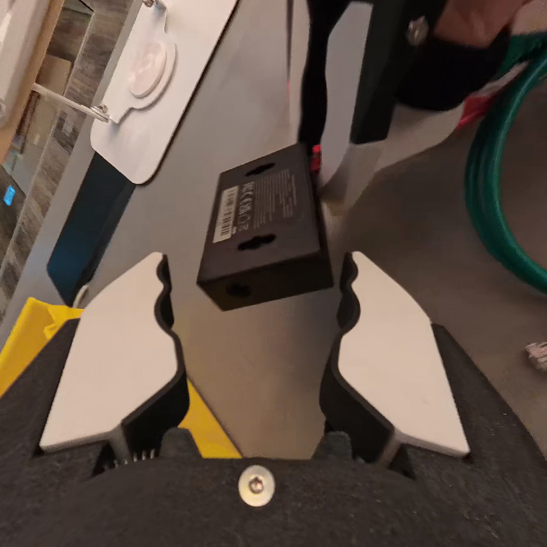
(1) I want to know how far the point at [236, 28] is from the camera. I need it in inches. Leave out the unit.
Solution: 11.2
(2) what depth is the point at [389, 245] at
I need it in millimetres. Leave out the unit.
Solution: 196
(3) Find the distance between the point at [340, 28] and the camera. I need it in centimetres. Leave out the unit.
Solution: 10.7
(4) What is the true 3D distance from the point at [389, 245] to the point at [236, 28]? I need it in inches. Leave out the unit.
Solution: 10.1
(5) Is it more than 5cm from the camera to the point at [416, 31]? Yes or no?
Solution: yes
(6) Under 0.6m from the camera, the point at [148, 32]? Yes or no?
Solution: yes
